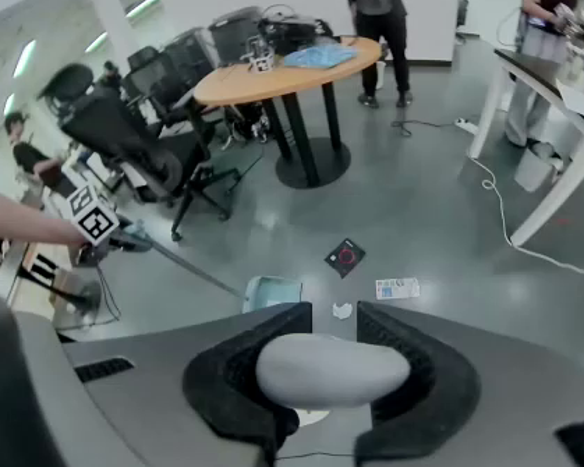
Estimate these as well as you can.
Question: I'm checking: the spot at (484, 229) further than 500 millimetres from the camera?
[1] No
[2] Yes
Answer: 2

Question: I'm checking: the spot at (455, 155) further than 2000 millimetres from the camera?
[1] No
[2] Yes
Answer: 1

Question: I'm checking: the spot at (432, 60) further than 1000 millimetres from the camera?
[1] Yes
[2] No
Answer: 1

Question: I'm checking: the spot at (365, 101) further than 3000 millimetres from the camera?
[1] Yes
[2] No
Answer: 2

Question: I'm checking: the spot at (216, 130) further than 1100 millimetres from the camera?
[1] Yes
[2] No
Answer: 1

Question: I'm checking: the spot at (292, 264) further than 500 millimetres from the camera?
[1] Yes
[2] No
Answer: 1

